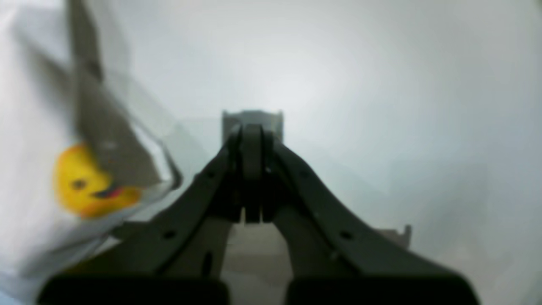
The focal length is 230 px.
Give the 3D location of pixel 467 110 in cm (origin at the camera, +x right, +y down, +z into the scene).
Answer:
(10.4, -2.2, 12.2)

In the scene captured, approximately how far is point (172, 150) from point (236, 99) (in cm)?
4.6

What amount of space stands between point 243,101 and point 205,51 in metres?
0.03

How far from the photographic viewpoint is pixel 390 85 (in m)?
0.12

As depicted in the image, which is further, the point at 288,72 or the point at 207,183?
the point at 288,72

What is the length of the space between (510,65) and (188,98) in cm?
16.7

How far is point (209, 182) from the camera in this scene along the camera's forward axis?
7.9cm

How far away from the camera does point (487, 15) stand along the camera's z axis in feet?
0.37

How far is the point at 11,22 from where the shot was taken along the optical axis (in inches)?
4.36

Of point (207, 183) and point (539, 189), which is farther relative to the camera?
point (539, 189)

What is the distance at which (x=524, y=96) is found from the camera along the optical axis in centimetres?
12.0

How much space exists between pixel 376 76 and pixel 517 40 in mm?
72

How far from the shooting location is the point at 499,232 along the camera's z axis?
0.14m

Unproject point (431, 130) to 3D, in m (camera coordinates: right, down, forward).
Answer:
(0.086, -0.012, 0.125)

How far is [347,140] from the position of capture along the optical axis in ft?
0.41

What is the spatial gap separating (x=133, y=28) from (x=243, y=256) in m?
0.14

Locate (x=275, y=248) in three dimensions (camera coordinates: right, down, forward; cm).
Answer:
(0.2, 5.8, 14.0)

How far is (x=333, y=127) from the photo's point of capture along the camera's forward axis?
12.5cm

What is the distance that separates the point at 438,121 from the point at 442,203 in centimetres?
4.9

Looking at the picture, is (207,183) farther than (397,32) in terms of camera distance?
No

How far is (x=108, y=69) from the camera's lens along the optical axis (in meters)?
0.12
